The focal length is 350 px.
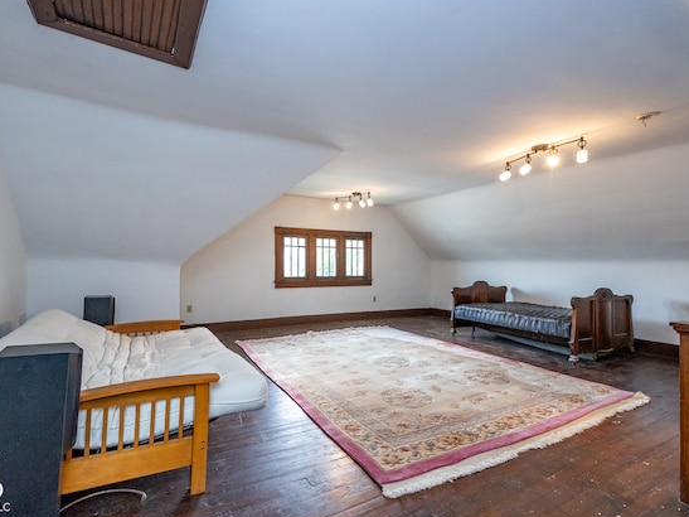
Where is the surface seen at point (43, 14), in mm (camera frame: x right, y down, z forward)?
(-1368, -1106, 1577)

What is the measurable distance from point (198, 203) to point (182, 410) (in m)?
2.47

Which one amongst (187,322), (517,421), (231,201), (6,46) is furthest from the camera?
(187,322)

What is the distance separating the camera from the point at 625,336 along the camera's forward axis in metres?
4.36

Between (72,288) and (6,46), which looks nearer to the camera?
(6,46)

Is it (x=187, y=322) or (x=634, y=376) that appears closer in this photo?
(x=634, y=376)

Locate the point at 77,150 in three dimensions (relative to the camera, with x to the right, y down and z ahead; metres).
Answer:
(-2.11, -0.85, 2.76)

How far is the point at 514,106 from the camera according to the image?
8.31ft

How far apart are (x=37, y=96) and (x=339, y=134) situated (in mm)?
2157

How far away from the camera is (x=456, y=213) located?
19.2 ft

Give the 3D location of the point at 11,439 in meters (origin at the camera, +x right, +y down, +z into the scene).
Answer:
(-1.19, 0.65, 1.25)

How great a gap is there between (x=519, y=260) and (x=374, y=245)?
8.61 ft

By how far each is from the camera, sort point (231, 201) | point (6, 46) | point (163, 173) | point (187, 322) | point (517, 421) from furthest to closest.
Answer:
1. point (187, 322)
2. point (231, 201)
3. point (163, 173)
4. point (517, 421)
5. point (6, 46)

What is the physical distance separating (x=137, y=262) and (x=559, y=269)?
19.7 feet

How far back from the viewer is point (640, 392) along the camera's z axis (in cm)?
305

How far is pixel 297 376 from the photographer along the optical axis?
3.46m

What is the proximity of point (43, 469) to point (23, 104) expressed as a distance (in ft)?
7.76

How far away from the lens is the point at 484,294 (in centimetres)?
592

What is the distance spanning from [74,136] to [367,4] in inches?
95.3

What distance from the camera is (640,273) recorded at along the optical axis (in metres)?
4.64

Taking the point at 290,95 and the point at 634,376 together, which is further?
the point at 634,376

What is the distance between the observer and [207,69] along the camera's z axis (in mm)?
2048

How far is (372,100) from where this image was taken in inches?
96.9
